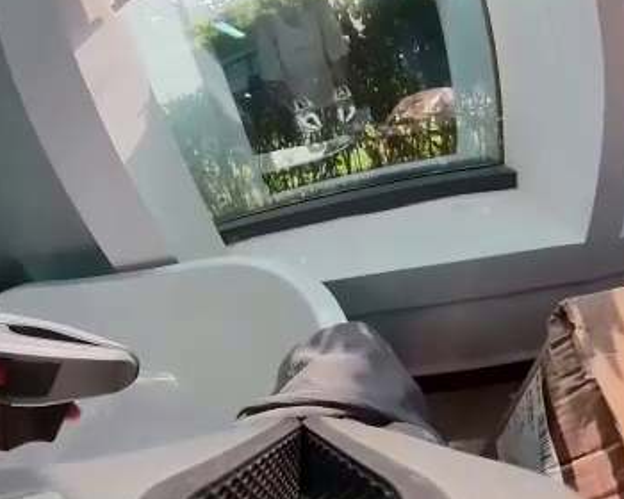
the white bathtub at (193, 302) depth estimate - 500 mm
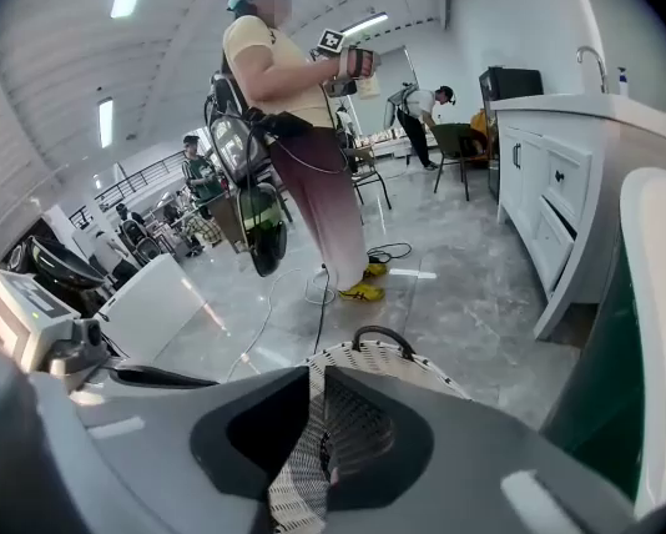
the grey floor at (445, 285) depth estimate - 865 mm
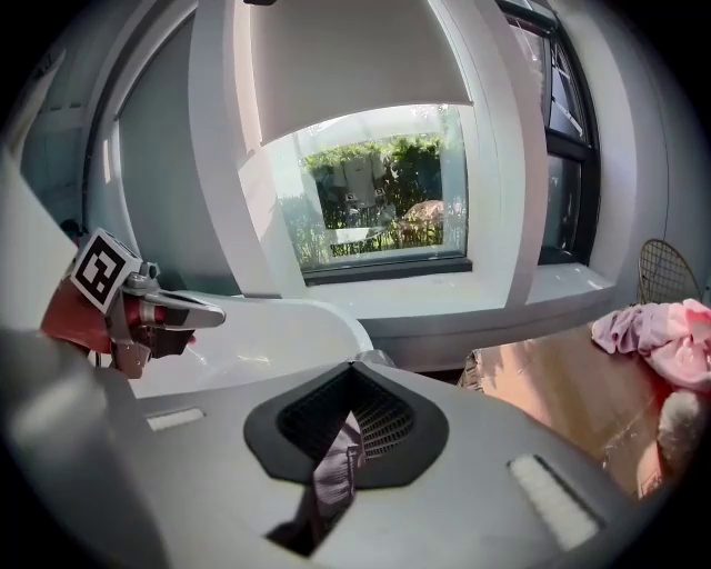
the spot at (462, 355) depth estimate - 580 mm
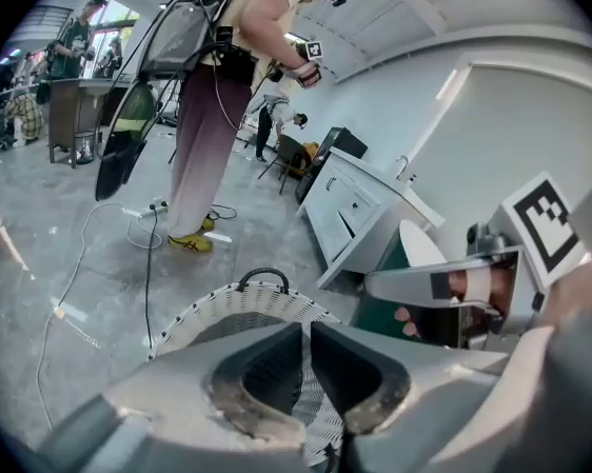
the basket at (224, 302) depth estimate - 327 mm
